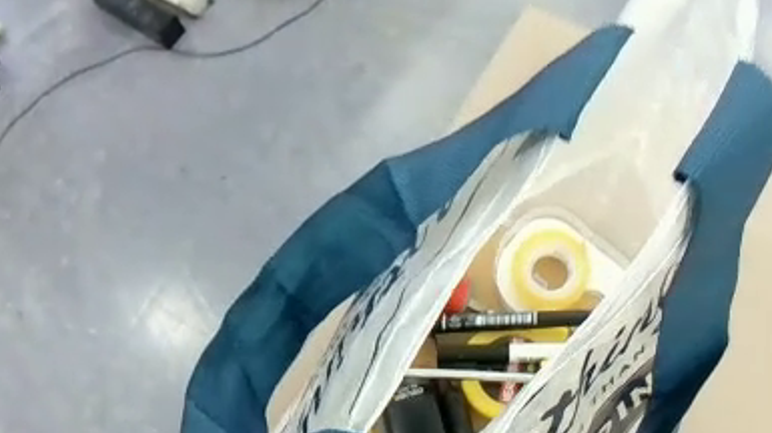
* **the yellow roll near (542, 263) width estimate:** 53 millimetres.
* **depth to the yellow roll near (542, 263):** 406 millimetres.
